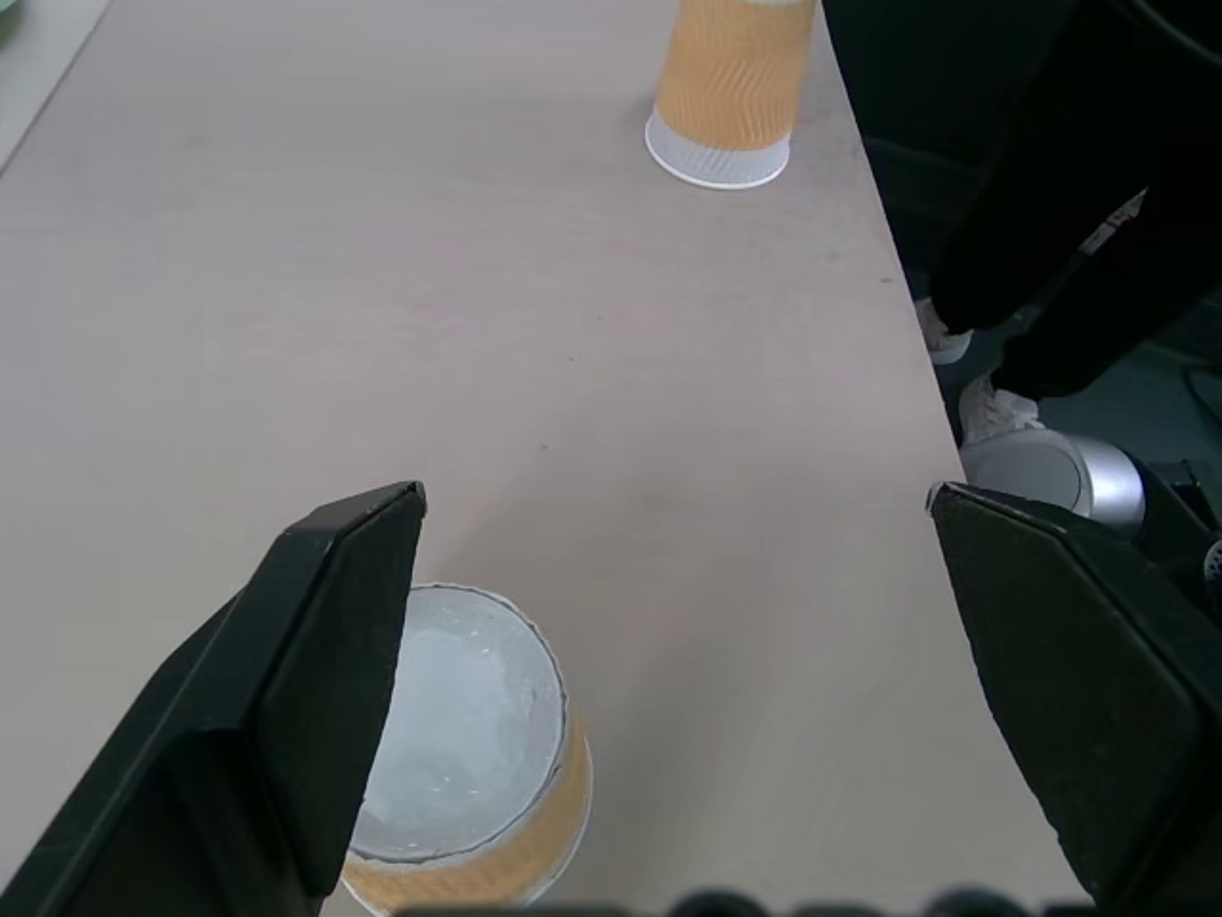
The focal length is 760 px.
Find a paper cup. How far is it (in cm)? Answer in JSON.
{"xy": [718, 128], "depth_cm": 34.5}
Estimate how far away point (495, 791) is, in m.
0.134
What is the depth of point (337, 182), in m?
0.341
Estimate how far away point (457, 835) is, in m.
0.129
